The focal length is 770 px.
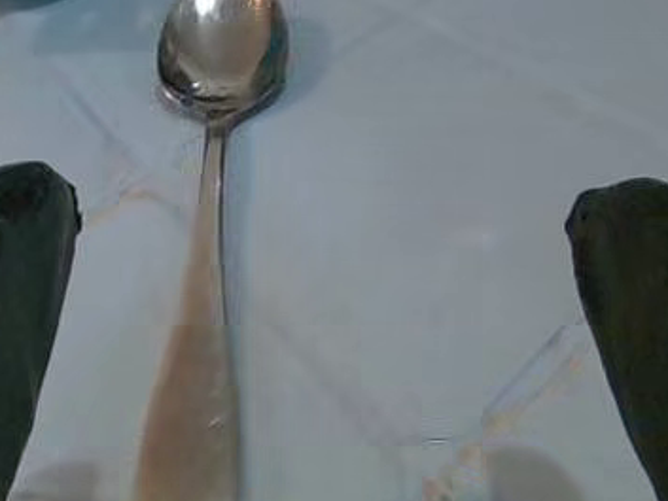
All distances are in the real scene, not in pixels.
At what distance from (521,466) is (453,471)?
0.45 inches

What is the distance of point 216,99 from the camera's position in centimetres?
21.7

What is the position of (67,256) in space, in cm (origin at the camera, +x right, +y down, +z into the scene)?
(-3.5, 0.1, 9.9)

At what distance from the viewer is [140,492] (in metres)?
0.14

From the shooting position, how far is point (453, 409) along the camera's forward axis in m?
0.15

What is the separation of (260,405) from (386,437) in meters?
0.03

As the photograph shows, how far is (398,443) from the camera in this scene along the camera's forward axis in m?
0.14

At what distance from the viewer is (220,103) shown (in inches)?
8.54

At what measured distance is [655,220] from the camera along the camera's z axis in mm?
89

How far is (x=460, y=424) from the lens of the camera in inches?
5.80

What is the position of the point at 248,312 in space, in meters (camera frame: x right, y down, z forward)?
(-0.019, 0.013, 0.168)

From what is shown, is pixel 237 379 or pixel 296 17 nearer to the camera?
pixel 237 379

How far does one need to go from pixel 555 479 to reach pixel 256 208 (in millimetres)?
91

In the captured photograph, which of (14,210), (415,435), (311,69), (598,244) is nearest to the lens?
(14,210)

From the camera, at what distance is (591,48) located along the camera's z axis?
23.7 cm

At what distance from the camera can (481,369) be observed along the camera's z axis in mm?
155

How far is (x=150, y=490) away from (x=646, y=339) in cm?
8.7

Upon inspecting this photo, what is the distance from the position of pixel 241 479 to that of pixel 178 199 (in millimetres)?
78

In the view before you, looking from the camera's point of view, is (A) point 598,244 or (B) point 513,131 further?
(B) point 513,131

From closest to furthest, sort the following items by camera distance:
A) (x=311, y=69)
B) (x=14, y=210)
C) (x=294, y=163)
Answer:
1. (x=14, y=210)
2. (x=294, y=163)
3. (x=311, y=69)

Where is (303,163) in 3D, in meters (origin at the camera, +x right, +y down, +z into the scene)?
(-0.008, -0.023, 0.204)

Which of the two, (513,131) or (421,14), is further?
(421,14)

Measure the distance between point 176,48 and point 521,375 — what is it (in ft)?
0.45
